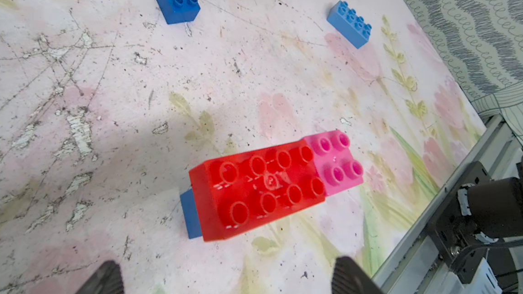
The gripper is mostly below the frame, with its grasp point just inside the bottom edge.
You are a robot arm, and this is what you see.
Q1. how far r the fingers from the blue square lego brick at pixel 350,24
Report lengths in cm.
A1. 41.5 centimetres

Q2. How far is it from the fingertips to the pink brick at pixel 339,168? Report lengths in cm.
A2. 9.2 centimetres

